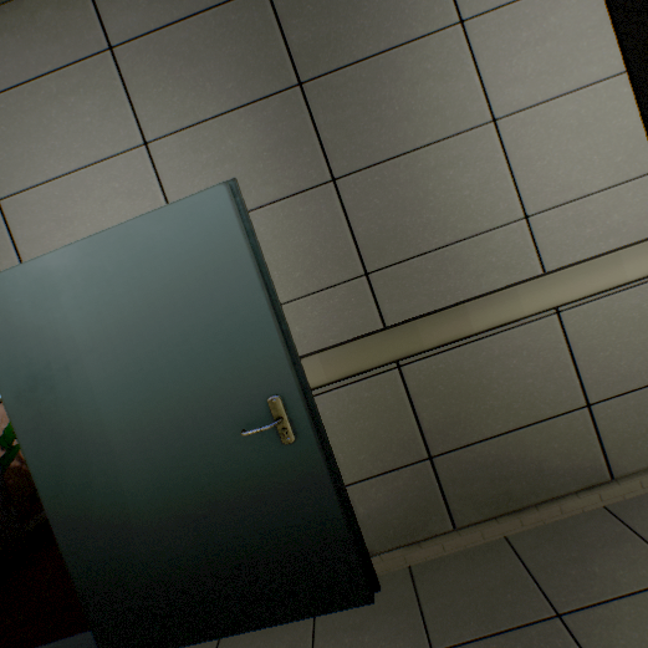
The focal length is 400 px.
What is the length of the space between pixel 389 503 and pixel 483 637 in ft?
2.05

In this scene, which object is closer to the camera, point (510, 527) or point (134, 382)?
point (134, 382)

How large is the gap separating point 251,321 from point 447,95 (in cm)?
142

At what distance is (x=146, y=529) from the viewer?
1971 mm

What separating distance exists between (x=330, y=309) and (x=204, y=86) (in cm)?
125

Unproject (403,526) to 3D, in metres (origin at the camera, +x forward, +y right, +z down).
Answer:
(2.09, 0.41, 1.03)

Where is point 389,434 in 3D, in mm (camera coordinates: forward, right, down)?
(2039, 332, 553)

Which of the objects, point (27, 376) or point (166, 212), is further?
point (27, 376)

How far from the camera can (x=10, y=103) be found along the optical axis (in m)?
1.91

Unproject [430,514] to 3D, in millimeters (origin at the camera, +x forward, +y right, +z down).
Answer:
(2076, 542, 960)

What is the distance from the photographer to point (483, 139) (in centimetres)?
188

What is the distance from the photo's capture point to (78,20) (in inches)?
73.3

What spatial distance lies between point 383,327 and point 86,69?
194 centimetres

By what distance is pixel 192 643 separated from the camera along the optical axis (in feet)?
6.64

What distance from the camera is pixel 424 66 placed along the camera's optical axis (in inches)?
72.9

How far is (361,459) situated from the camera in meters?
2.06

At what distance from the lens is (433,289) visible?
77.1 inches

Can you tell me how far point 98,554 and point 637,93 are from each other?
340cm

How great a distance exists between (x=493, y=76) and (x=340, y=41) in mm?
749

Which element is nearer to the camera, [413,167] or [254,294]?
[254,294]

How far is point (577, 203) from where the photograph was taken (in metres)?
1.90
